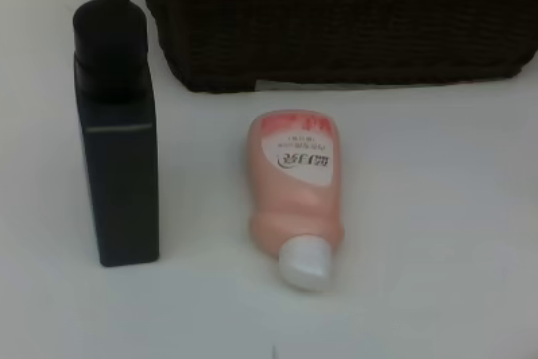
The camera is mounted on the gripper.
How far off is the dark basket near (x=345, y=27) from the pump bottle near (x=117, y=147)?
18.9 cm
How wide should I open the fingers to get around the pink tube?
4.8 cm
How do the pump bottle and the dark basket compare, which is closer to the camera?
the pump bottle
